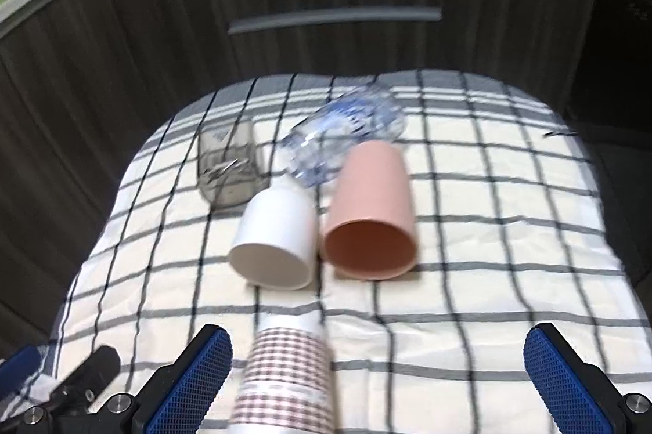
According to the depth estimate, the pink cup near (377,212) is 24 cm from the camera.
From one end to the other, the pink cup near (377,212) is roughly 12 cm.
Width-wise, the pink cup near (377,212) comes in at 6 cm.
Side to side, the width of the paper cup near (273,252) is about 6 cm.
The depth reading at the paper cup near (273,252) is 25 cm.
